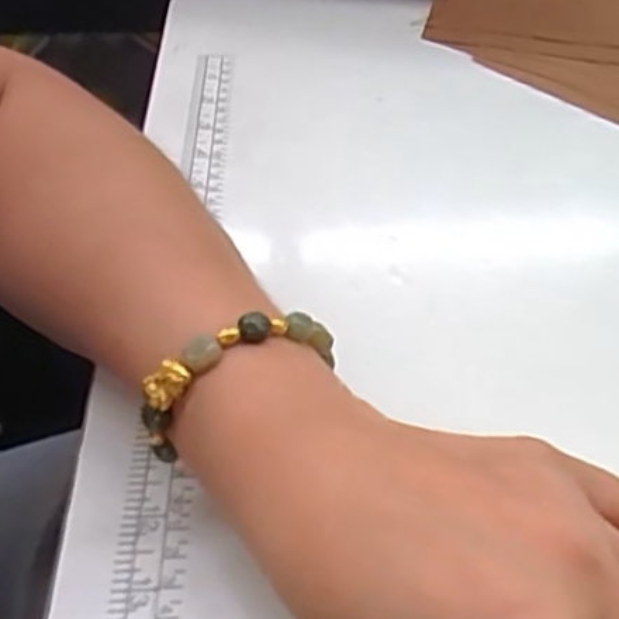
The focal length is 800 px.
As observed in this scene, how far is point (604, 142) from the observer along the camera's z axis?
42.5cm

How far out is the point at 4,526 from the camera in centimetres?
42.7

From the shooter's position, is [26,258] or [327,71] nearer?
[26,258]

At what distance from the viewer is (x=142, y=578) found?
270 mm

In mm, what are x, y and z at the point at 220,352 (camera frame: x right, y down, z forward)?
(-27, 13, 253)

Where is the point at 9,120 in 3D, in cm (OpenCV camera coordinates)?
(-11.4, -7.3, 30.9)

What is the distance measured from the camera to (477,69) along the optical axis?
1.572ft

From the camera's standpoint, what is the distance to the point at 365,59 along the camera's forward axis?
478 millimetres

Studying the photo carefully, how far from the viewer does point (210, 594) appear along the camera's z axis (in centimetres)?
26.6

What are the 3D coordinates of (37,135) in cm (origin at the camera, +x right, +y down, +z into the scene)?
(-10.3, -6.7, 30.8)

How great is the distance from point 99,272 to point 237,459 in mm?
88

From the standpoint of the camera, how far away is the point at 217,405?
0.797 ft

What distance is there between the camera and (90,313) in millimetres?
281

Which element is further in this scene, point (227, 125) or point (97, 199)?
point (227, 125)

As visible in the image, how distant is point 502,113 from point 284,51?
0.140 m

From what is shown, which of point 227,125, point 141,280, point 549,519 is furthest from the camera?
point 227,125

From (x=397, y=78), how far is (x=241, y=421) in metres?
0.291

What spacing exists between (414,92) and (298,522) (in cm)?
30.5

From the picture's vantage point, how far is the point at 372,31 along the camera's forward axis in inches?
19.78

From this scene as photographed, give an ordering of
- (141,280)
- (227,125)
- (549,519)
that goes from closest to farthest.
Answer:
(549,519), (141,280), (227,125)

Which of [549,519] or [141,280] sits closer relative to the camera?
[549,519]

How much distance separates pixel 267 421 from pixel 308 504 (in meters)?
0.029

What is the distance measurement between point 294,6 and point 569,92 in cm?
18.9
